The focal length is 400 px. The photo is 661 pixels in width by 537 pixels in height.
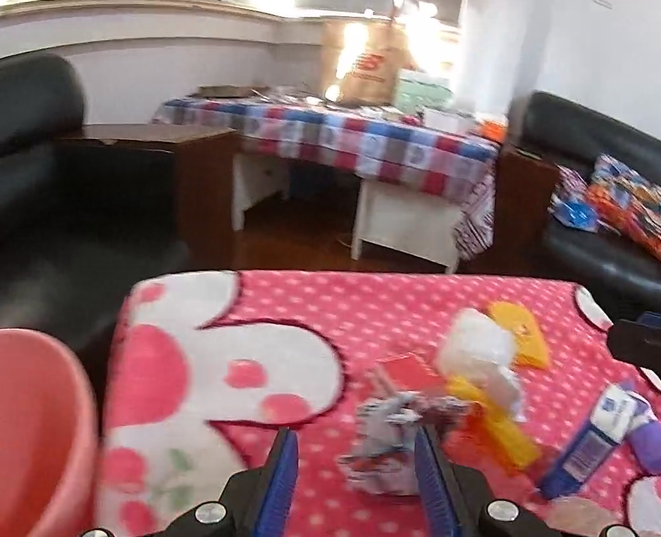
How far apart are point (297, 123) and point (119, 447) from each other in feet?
4.216

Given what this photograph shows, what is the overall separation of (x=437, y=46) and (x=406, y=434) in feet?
6.187

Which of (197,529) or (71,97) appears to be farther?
(71,97)

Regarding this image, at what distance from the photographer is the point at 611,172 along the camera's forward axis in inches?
49.10

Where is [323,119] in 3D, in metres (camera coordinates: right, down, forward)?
(-0.031, -0.509, 1.294)

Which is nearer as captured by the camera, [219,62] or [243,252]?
[243,252]

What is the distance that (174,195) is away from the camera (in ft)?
2.403

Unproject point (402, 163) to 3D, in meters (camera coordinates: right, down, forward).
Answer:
(0.225, -0.344, 1.256)

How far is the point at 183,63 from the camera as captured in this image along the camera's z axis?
1514mm

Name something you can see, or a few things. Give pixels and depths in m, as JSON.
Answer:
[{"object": "crumpled wrapper", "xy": [382, 449], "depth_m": 0.191}]

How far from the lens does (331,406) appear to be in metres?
0.270

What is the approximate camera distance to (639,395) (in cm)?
27.1

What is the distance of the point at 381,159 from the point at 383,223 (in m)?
0.255

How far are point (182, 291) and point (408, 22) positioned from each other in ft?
6.087

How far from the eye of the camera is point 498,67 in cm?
149.2

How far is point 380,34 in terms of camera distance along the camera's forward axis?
1.468m

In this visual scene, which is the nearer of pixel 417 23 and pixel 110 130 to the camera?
pixel 110 130

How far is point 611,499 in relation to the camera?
0.665 feet
